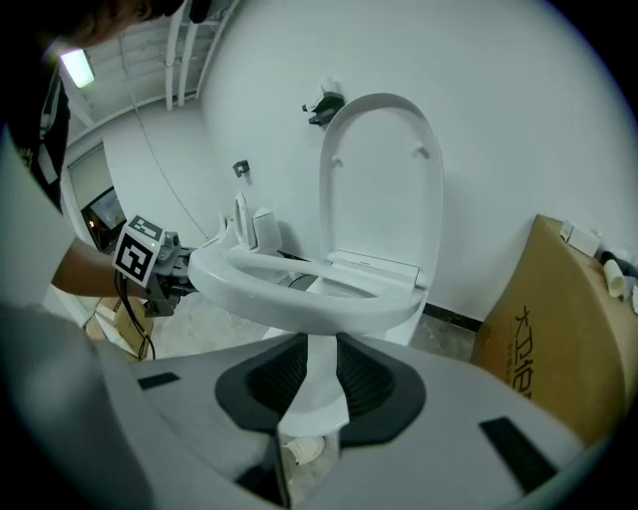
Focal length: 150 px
<question>depth of the spot at pixel [427, 312]
Report lengths in cm. Reply in plain English.</question>
<answer>Estimated at 75 centimeters.</answer>
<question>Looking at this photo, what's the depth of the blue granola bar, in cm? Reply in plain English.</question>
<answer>I can't spot any blue granola bar.</answer>
